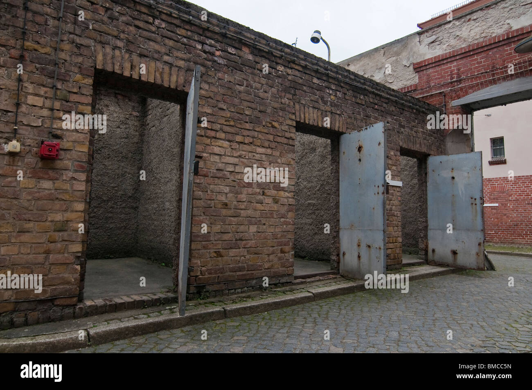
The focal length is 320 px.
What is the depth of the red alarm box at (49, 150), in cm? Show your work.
Endpoints: (39, 150), (59, 150)
True size ≈ 19.0 cm
Size in pixels = 59 - 39 = 20 px
Depth = focal length × true size / size in pixels = 320 × 19.0 / 20 = 304.0 cm
